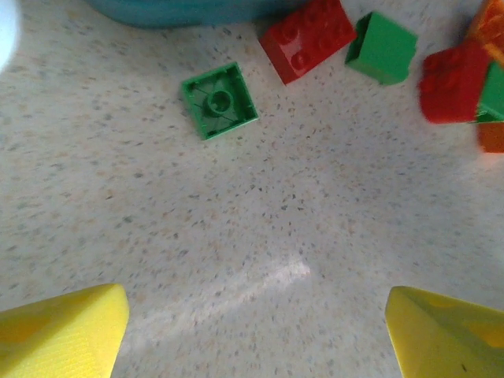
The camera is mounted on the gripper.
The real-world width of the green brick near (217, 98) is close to 32 mm.
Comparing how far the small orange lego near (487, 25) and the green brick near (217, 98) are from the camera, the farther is the small orange lego.
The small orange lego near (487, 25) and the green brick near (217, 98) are 192 mm apart.
